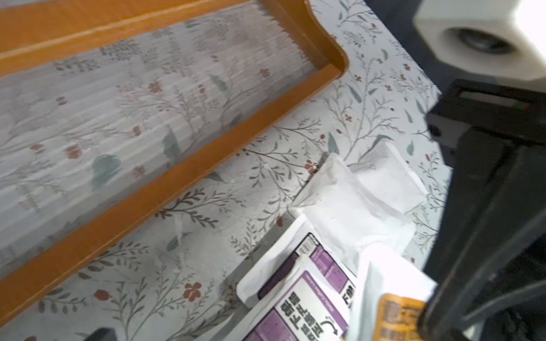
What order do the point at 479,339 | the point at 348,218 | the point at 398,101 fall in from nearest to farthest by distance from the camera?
the point at 348,218
the point at 479,339
the point at 398,101

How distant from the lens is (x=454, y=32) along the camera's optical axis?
0.088m

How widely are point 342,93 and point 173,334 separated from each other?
1.140ft

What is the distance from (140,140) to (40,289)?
13.2 centimetres

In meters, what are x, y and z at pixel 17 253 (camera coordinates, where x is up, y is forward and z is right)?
(-0.050, 0.221, -0.167)

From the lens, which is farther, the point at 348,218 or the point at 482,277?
the point at 348,218

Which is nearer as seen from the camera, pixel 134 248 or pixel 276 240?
pixel 134 248

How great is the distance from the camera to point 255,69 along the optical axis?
1.304ft

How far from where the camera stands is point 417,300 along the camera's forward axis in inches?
4.80

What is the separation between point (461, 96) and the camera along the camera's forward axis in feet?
0.524

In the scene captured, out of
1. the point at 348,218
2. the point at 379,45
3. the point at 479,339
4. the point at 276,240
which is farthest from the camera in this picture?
the point at 379,45

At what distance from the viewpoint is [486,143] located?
141 millimetres

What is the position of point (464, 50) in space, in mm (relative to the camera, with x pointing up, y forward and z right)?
(32, 92, 54)

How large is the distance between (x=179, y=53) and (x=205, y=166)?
0.464ft

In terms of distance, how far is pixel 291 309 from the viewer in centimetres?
25.8

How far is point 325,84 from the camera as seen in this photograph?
417mm

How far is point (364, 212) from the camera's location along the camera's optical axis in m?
0.346

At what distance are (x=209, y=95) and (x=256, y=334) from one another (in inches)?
8.67

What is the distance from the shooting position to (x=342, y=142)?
0.416m

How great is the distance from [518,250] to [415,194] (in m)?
0.313

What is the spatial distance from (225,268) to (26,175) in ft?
0.531

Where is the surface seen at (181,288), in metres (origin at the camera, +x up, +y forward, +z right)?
(-0.084, 0.259, -0.070)

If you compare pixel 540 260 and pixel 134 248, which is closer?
pixel 540 260
